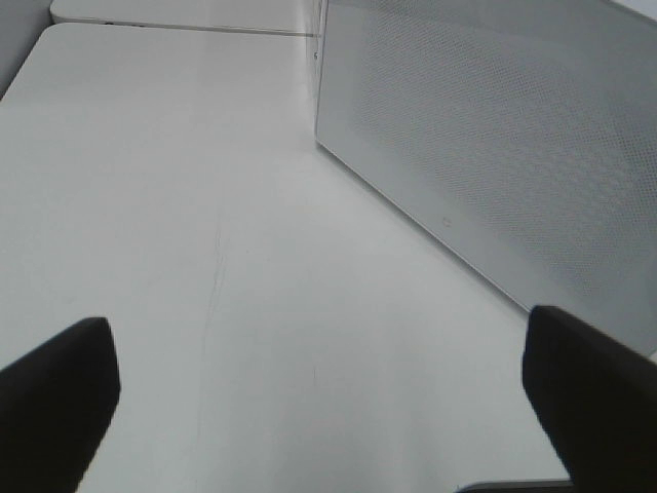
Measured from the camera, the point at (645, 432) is 8 cm away.
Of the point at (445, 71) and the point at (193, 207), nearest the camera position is the point at (445, 71).
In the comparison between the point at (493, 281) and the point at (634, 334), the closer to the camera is the point at (634, 334).
